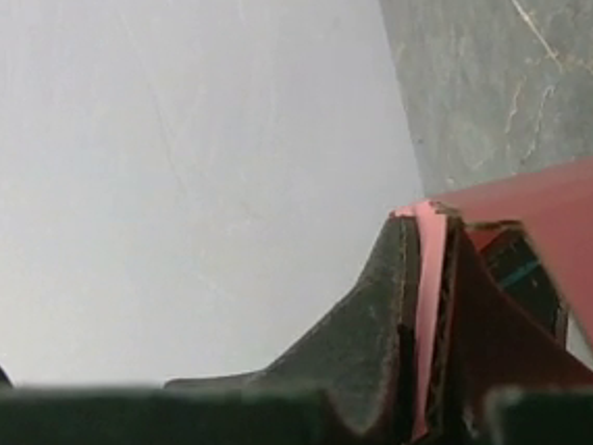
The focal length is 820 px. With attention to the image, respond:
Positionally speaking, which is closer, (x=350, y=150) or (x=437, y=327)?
(x=437, y=327)

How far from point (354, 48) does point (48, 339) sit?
1.203 feet

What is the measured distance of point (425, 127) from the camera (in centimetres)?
58.5

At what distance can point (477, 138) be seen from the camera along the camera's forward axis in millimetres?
436

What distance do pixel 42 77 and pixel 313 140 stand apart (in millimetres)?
235

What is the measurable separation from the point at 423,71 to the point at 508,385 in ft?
1.576

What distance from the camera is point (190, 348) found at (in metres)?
0.765

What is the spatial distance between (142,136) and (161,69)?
0.198 ft

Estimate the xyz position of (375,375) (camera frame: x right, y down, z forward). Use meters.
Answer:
(0.008, 0.015, 0.083)

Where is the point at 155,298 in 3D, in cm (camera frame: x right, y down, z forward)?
(-12.1, 6.5, 75.8)

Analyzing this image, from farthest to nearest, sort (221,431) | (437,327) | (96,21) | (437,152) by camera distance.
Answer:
(96,21)
(437,152)
(437,327)
(221,431)

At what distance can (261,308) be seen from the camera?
0.761 meters

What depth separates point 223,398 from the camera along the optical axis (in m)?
0.037

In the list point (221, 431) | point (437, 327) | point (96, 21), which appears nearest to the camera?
point (221, 431)

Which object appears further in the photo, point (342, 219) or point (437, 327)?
point (342, 219)

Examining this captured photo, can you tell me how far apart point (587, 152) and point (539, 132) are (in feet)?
0.165

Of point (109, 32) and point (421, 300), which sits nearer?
point (421, 300)

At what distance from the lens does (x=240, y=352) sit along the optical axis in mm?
767

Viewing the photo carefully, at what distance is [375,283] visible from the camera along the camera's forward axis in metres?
0.113

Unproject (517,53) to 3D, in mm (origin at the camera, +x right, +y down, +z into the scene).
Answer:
(91, -70, 325)

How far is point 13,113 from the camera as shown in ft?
2.400

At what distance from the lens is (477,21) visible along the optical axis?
37.3 cm

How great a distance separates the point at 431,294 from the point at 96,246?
0.669 m
